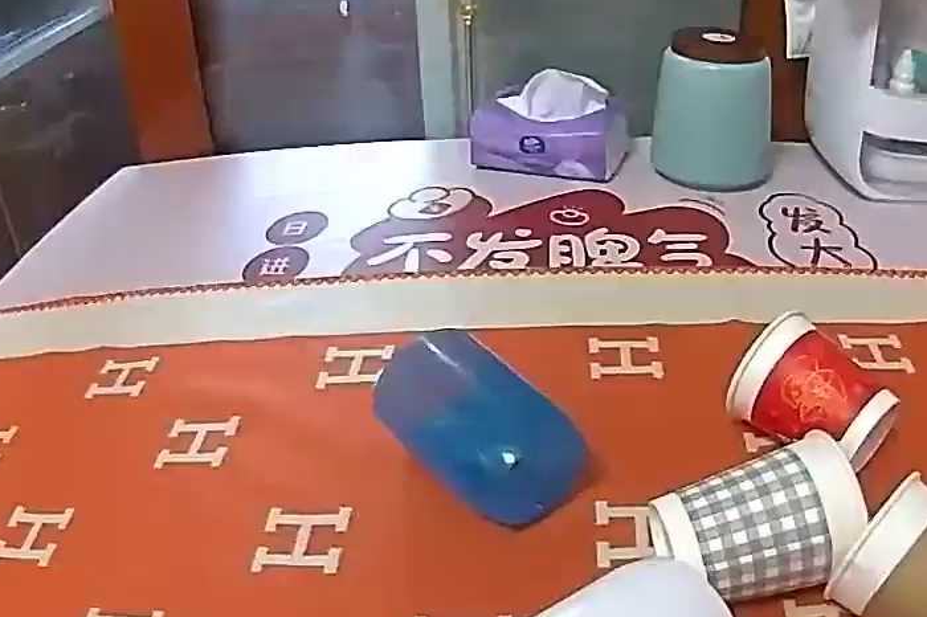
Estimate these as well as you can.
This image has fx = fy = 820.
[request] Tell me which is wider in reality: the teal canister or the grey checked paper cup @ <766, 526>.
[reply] the teal canister
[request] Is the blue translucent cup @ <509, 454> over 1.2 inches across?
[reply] yes
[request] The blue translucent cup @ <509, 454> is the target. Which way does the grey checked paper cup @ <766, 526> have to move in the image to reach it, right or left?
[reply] left
